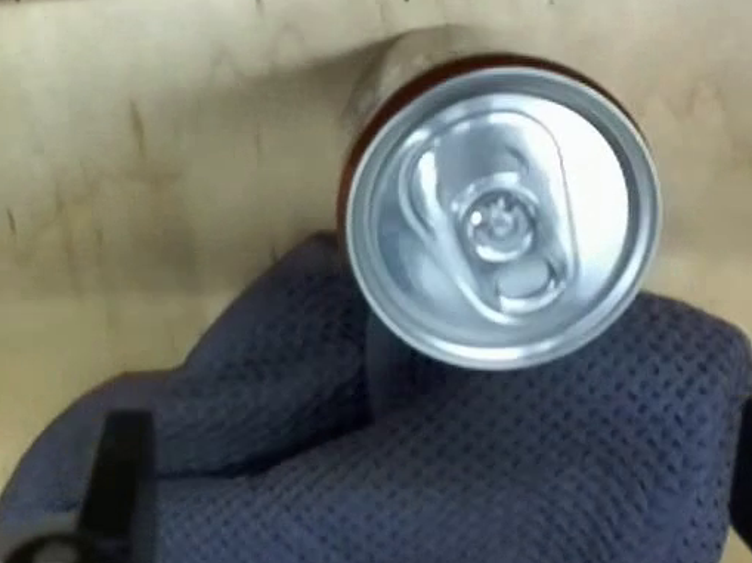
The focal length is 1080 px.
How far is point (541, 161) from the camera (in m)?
0.18
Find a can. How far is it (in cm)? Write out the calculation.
Pixel: (500, 189)
Endpoints: (350, 154), (645, 271)
Span in pixels = √((645 − 350)² + (271 − 154)²) = 317 px
Physical span ≈ 5.5 cm
Distance from the camera = focal length × physical span / span in pixels = 1080 × 5.5 / 317 = 18.7 cm
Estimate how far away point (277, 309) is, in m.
0.29
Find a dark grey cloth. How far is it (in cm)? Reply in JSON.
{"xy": [460, 522], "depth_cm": 27.0}
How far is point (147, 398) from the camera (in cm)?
30.6
